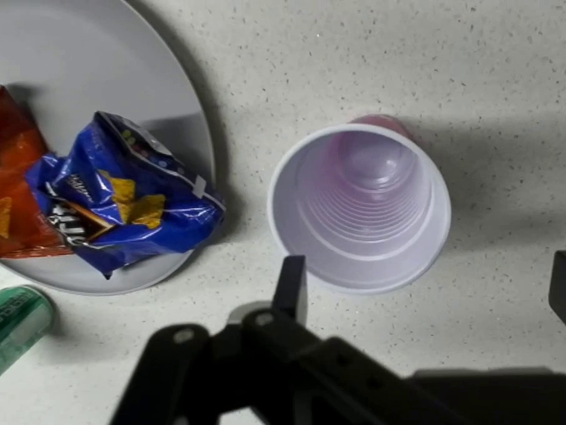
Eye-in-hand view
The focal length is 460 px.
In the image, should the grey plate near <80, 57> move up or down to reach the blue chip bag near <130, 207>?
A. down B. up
A.
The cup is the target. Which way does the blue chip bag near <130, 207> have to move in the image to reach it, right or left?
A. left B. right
B.
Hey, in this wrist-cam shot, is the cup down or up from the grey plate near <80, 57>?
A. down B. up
A.
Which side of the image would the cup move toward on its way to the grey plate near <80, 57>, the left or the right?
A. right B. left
B.
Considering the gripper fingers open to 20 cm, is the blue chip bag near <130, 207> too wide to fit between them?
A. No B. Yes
A.
